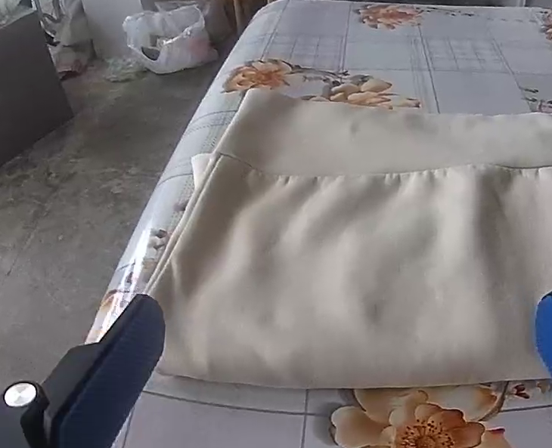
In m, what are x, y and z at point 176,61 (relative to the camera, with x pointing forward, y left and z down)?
(1.536, 0.362, -0.556)

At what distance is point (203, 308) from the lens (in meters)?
0.276

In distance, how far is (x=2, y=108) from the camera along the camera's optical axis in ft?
4.029

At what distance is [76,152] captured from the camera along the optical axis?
51.76 inches

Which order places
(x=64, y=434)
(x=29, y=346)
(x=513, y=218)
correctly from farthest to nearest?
1. (x=29, y=346)
2. (x=513, y=218)
3. (x=64, y=434)

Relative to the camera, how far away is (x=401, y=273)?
265 millimetres

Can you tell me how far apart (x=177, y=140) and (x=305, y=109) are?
3.162 feet

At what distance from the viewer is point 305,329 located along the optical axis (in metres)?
0.257

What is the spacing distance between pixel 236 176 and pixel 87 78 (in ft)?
5.222

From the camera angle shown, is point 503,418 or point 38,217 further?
point 38,217

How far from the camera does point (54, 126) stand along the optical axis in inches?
55.52

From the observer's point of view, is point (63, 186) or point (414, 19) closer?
point (414, 19)

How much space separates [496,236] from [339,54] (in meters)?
0.353

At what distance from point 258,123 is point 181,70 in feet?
4.395

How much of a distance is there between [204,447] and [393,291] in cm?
14.1

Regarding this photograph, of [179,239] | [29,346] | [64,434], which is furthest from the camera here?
[29,346]

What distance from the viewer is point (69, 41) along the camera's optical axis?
5.507ft

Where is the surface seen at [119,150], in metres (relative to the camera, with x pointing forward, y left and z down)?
(1.288, 0.460, -0.201)

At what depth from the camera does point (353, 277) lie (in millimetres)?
271

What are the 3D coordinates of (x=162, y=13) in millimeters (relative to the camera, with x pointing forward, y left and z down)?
(1459, 415, -707)

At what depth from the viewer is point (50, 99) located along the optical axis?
1.357 m

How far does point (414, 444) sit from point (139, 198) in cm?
102.0

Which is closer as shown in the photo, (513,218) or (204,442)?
(204,442)
